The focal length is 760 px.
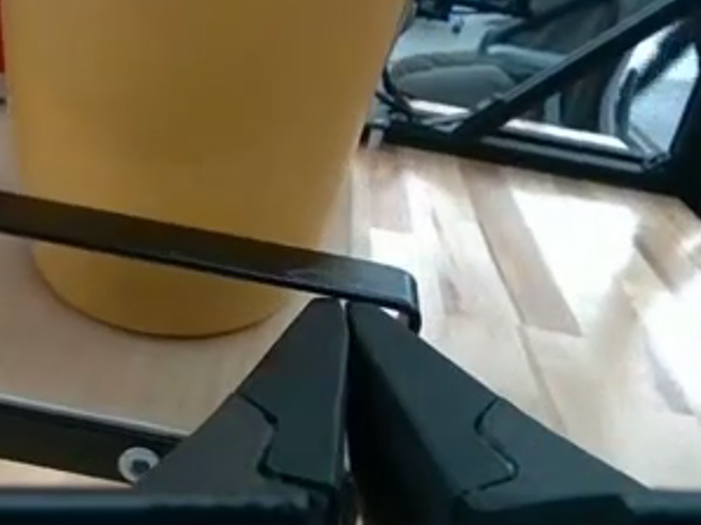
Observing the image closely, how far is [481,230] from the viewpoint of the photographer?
2.056ft

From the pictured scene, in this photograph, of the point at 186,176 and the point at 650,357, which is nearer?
the point at 186,176

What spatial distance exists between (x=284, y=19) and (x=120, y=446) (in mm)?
79

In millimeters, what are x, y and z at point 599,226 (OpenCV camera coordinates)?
(220, -34, 698)

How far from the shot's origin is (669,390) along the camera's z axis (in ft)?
1.569

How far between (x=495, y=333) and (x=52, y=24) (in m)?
0.399

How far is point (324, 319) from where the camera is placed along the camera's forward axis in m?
0.096

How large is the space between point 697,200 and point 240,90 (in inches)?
32.57

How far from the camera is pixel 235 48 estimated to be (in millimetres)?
125

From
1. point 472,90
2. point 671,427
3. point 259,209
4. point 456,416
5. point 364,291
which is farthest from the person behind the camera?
point 472,90

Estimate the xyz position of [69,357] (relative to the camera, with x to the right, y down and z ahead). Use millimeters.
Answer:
(-55, 18, 145)

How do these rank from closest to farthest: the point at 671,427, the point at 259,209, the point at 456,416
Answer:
the point at 456,416 < the point at 259,209 < the point at 671,427

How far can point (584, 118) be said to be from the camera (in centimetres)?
85.0

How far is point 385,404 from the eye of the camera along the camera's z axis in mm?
79

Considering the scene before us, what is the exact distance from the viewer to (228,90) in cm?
12.9

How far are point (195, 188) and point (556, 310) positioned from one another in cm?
43.2

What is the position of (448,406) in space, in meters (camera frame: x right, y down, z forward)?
(0.009, 0.013, 0.073)

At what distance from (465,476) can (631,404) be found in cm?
42.4

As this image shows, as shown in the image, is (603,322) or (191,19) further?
(603,322)

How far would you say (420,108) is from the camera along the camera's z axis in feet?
2.572

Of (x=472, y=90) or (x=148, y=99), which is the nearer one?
(x=148, y=99)

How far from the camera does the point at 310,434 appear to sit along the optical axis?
0.067m
